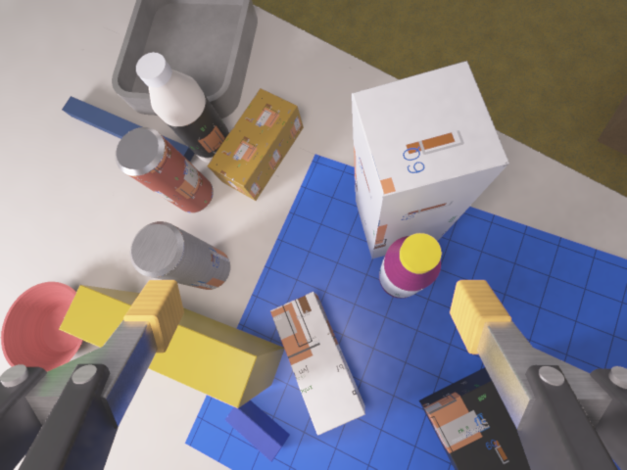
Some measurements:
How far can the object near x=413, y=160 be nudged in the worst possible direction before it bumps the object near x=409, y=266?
Around 0.005 m
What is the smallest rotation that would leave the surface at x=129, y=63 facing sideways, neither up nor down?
Around 0°
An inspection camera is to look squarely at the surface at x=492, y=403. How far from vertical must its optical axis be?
Around 0°
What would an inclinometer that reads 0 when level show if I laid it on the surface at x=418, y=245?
Around 0°
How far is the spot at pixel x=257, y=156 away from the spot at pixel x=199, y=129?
Around 0.072 m
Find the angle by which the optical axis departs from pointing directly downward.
Around 16°
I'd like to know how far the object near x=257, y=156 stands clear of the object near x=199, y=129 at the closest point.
Around 0.016 m
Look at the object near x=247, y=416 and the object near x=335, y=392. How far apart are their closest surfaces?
Around 0.037 m
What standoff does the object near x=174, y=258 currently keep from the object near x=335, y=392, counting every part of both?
Around 0.077 m
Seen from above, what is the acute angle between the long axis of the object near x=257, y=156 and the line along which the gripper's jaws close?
Around 59°
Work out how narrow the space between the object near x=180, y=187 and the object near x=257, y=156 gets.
Around 0.014 m
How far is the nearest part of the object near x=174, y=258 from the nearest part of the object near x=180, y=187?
Around 0.052 m
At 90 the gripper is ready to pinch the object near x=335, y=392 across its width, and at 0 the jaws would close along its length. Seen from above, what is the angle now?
Around 67°
